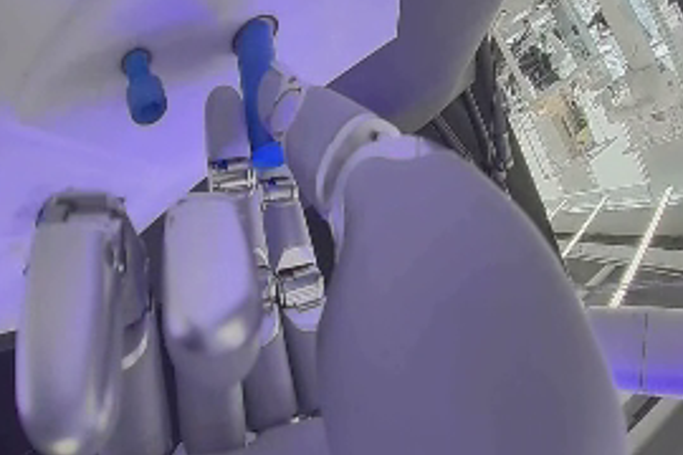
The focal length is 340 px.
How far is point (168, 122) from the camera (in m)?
0.149
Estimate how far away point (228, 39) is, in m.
0.131
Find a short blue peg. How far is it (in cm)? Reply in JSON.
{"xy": [142, 84], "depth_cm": 9.6}
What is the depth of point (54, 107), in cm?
9.3
